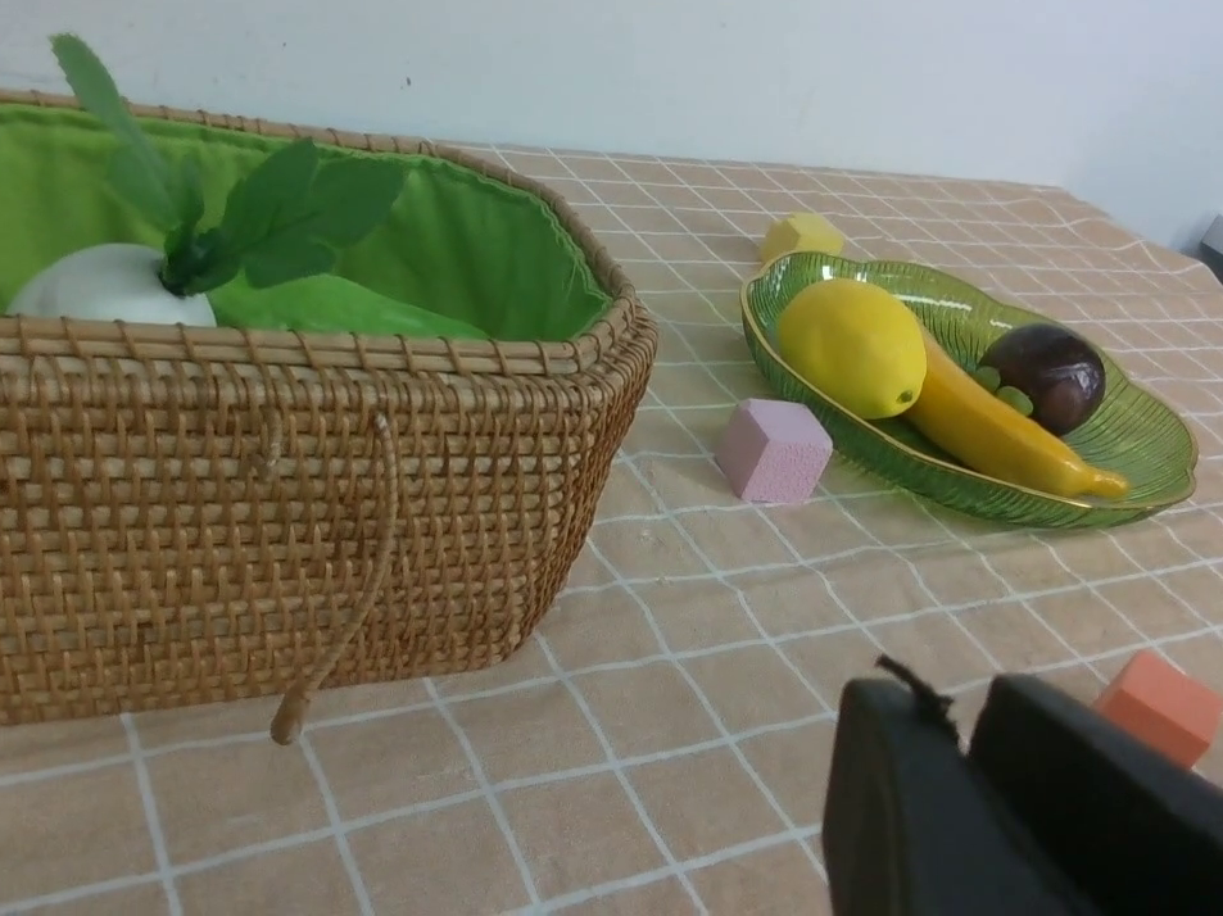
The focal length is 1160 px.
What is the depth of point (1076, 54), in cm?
102.6
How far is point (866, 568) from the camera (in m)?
0.498
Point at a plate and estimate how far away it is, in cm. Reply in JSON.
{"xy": [1133, 439], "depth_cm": 62.5}
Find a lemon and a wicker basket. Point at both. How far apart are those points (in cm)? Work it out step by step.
Lemon: at (847, 330), depth ≈ 57.9 cm
Wicker basket: at (84, 520), depth ≈ 30.2 cm
Difference across the image ≈ 29.3 cm
Depth difference = 57.9 - 30.2 = 27.7 cm
Total distance = √(difference across the image² + depth difference²) = √(29.3² + 27.7²) = 40.3 cm
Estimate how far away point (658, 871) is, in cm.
34.2
